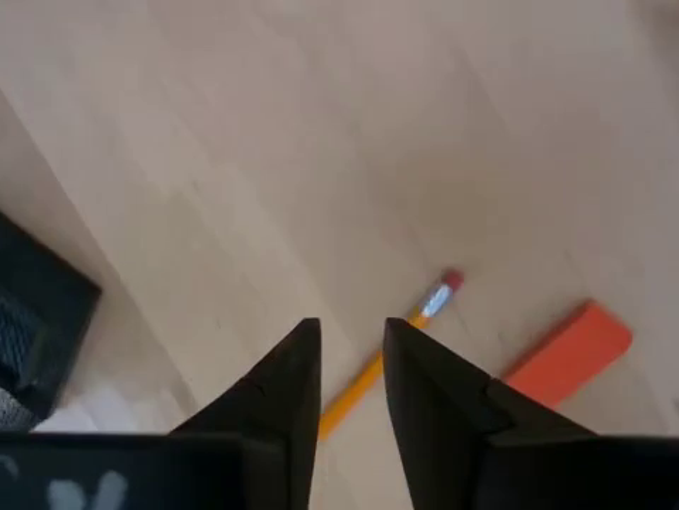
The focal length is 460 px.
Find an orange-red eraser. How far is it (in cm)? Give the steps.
Position in the image: (590, 340)
Edge pixels: (549, 335), (587, 378)
Span in pixels = √((587 - 549)² + (378 - 335)²) = 57 px
Physical span ≈ 2.1 cm
Depth = focal length × physical span / span in pixels = 460 × 2.1 / 57 = 16.9 cm
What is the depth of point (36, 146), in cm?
23.2
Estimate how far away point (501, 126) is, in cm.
16.0
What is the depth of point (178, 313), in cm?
23.1
